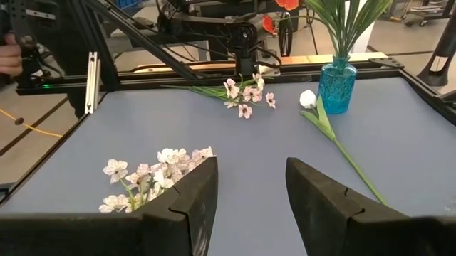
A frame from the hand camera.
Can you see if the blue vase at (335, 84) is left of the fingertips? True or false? false
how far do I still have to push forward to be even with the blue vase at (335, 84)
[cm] 33.0 cm
